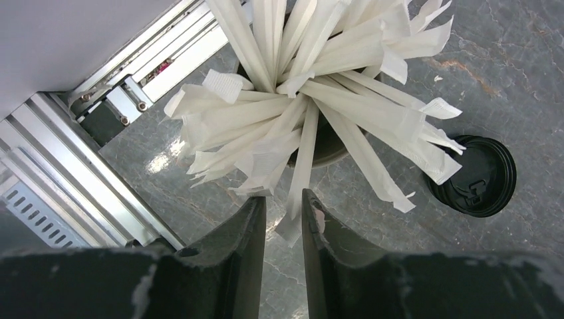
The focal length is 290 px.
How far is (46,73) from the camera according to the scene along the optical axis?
30.4 cm

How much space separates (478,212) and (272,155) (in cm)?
30.4

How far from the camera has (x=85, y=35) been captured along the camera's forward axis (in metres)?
0.291

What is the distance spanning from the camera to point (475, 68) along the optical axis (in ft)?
1.151

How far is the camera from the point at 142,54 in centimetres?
34.8

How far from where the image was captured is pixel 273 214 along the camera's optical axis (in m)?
0.374

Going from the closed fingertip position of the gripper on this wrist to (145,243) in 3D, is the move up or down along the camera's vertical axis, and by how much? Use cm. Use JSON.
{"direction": "down", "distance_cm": 8.9}

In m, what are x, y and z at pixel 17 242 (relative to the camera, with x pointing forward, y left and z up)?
(0.356, 0.336, -0.103)

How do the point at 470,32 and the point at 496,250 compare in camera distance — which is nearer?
the point at 470,32

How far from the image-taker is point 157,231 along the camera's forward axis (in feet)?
1.213

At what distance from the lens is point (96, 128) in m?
0.353

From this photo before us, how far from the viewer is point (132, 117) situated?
34.7 centimetres

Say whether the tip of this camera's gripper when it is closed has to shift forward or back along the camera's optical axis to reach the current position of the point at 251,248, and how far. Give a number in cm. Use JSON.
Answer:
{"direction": "back", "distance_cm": 6.1}

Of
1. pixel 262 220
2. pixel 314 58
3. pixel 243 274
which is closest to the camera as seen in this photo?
pixel 243 274

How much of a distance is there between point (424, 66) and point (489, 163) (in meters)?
0.140

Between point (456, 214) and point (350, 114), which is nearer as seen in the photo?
point (350, 114)

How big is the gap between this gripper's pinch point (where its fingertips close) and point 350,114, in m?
0.067

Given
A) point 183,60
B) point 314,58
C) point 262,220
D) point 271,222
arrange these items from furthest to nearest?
1. point 271,222
2. point 183,60
3. point 314,58
4. point 262,220

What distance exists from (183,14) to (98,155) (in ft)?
0.659

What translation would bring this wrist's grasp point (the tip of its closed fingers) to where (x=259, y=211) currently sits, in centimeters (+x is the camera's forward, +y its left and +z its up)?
(-3.4, 0.9, -0.2)

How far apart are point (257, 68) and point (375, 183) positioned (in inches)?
3.80

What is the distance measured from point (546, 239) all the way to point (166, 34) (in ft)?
1.926

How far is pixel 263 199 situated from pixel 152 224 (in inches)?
11.54

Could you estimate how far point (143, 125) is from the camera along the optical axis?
0.340m

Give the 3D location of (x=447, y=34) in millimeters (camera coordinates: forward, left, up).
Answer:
(123, -70, 54)

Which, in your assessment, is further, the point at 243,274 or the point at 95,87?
the point at 95,87

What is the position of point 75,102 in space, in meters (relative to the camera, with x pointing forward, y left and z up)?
(0.355, 0.263, 0.073)
